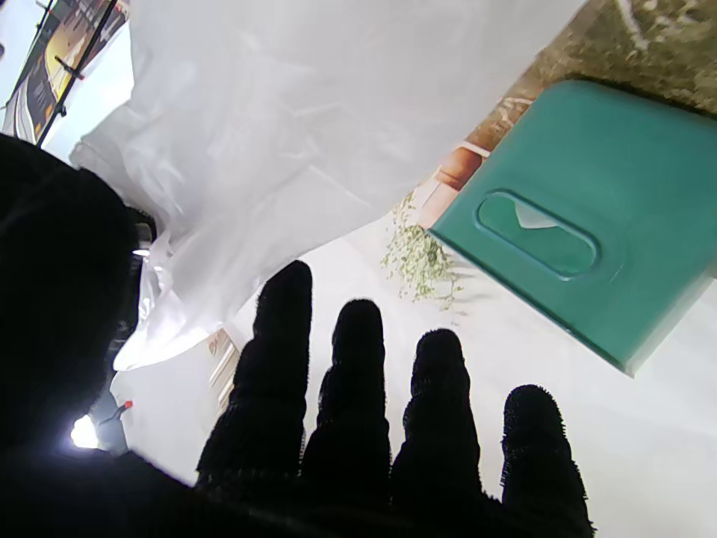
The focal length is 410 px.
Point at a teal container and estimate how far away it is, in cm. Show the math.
Position in the image: (601, 211)
Endpoints: (531, 303), (682, 110)
Size in the image = √((682 - 531)² + (303 - 110)²) = 245 px
True size ≈ 14.2 cm
Depth = focal length × true size / size in the image = 410 × 14.2 / 245 = 23.8 cm
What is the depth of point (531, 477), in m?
0.108
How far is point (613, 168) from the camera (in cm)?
24.3
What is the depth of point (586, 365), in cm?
54.2
